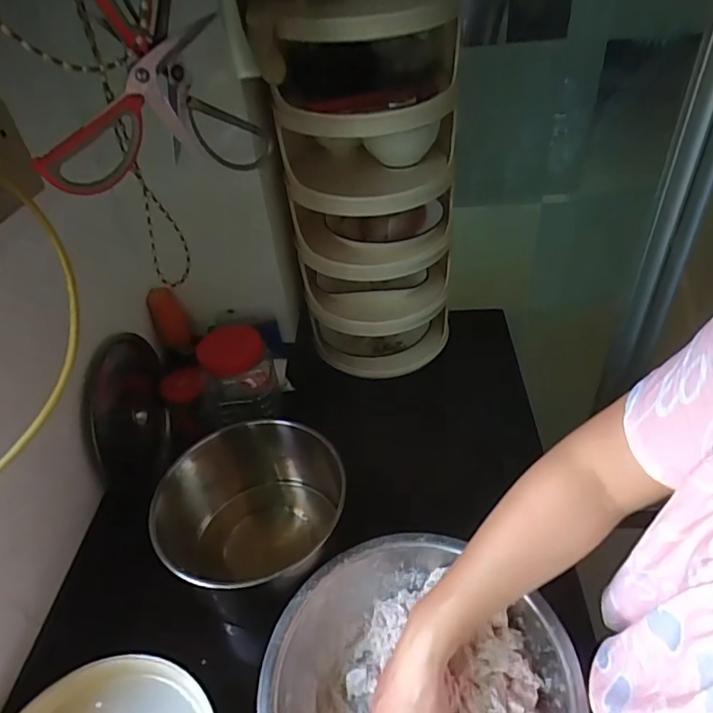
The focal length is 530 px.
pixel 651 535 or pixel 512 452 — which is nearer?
pixel 651 535

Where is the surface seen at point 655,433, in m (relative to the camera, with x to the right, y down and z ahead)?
(0.197, 0.050, 0.346)

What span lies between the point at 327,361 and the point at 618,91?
687mm

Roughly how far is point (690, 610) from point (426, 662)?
204mm

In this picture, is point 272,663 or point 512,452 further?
point 512,452

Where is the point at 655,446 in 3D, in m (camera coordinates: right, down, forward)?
(0.197, 0.060, 0.347)

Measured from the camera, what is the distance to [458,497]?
97.1 centimetres

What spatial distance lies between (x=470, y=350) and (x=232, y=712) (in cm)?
62.2

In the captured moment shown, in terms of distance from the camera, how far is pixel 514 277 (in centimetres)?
104.9

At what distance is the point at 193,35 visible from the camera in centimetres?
51.0

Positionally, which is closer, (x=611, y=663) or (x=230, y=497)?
(x=611, y=663)

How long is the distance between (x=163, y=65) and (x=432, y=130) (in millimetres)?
372

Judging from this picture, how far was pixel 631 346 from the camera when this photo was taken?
3.794 ft

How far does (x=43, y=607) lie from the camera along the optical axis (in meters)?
0.546

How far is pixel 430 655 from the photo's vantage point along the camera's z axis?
424mm

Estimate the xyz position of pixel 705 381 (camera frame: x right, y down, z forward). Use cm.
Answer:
(20.3, 1.4, 30.6)

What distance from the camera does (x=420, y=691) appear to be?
16.55 inches

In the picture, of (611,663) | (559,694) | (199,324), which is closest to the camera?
(611,663)

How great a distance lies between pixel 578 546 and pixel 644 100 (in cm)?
93.2

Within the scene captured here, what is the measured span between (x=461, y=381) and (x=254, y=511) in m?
0.414

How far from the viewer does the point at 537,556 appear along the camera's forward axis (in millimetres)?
422

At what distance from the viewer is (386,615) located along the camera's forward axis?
0.579 meters

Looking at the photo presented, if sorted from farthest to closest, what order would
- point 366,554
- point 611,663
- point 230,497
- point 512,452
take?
point 512,452 > point 230,497 > point 366,554 > point 611,663
